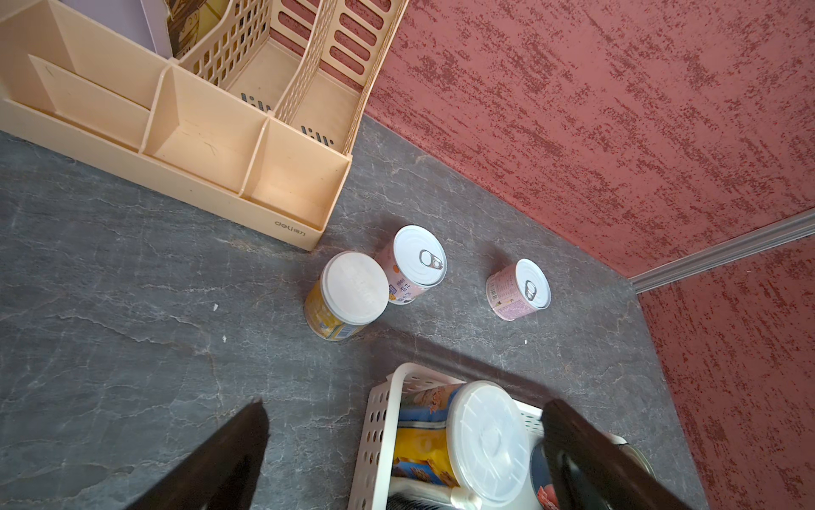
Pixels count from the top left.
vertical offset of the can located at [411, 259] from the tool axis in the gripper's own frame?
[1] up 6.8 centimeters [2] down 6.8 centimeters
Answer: [2]
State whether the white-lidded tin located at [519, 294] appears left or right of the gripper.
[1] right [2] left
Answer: [1]
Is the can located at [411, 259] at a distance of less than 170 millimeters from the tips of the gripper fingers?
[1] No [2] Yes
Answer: [1]
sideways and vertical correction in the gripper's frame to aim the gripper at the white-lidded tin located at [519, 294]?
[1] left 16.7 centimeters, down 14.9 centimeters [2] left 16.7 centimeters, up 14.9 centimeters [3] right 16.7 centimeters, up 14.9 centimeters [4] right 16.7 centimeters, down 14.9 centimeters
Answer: [4]
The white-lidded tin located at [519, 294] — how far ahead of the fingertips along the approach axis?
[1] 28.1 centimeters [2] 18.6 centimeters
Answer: [1]
